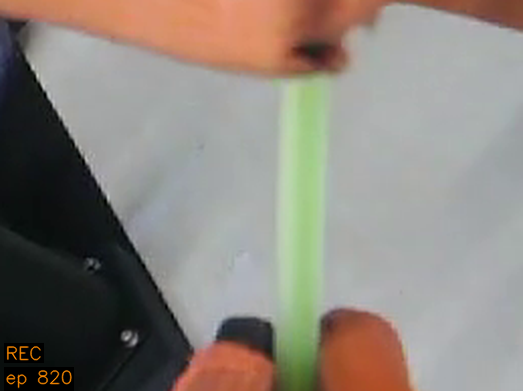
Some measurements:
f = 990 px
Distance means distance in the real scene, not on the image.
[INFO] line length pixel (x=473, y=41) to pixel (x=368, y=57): 7 cm
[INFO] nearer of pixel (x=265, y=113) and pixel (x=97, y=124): Pixel (x=265, y=113)
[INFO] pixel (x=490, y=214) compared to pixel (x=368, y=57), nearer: Pixel (x=490, y=214)
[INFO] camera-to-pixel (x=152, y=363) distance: 49 cm
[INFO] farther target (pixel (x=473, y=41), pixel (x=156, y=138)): Pixel (x=156, y=138)
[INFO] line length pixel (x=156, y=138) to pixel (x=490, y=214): 28 cm
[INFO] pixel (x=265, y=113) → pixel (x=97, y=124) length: 18 cm
